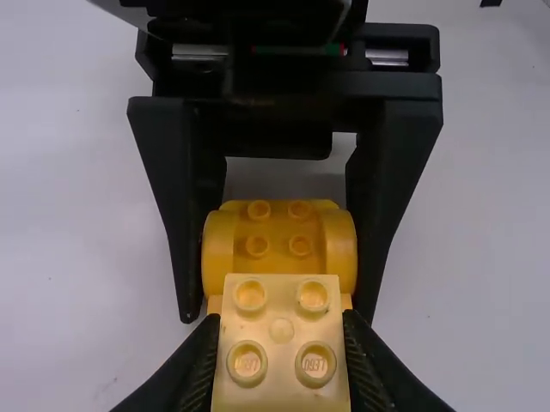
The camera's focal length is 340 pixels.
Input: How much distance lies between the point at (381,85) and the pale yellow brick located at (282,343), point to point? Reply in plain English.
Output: roughly 8.1 centimeters
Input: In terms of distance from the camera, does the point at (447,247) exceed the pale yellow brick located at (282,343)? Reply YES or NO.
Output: YES.
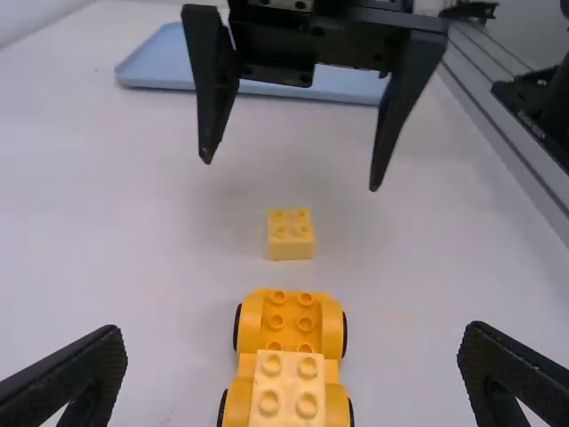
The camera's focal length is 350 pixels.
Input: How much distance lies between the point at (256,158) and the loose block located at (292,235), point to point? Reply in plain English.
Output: roughly 12.7 centimeters
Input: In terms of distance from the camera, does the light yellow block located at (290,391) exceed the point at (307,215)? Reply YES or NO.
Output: NO.
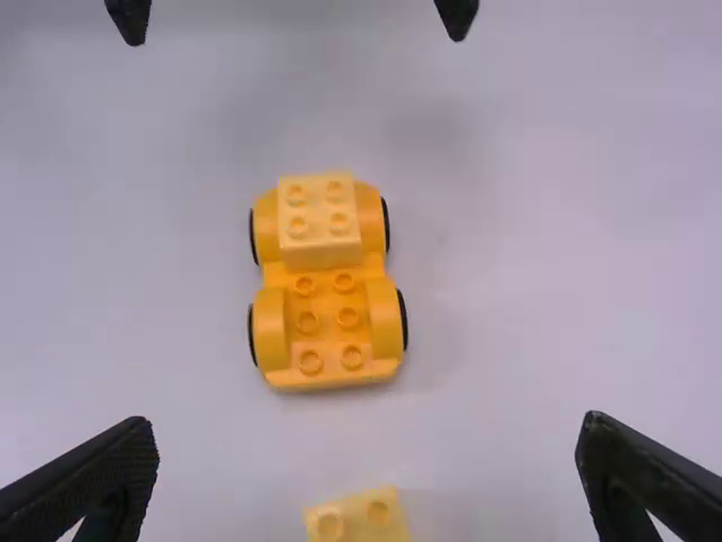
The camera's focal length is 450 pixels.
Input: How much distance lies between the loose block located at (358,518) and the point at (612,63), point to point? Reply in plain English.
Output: roughly 30.9 centimeters
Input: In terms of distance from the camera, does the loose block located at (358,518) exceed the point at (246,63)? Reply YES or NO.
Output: NO.
